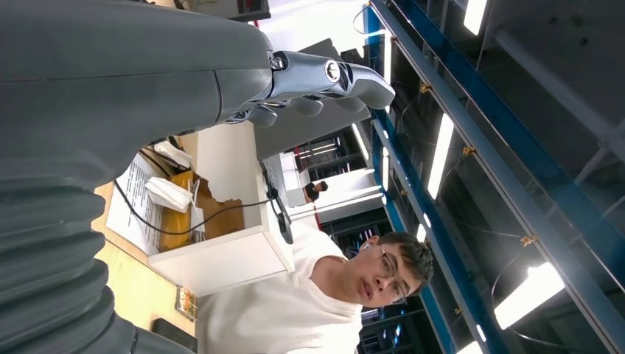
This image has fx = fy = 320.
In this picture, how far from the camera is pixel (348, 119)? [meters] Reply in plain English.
Pixel (348, 119) appears at a camera distance of 0.639 m.
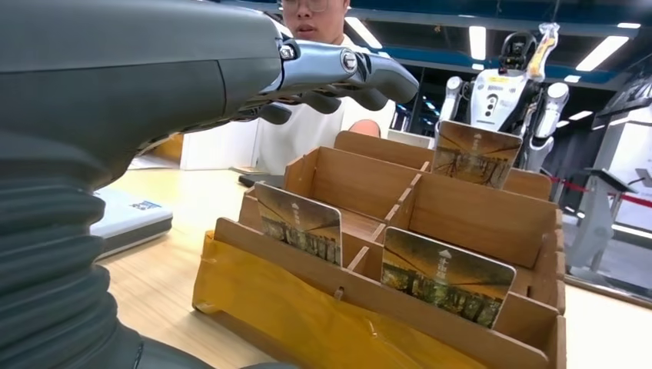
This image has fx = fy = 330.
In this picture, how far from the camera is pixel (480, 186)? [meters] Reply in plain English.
Pixel (480, 186) appears at a camera distance of 0.247 m.
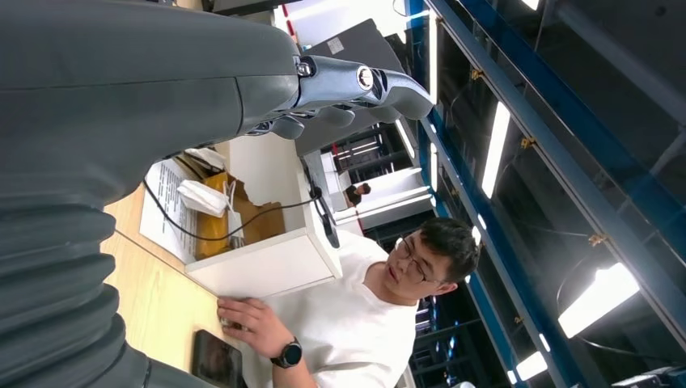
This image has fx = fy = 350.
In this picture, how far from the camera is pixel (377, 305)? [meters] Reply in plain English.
Pixel (377, 305) appears at a camera distance of 0.869 m.
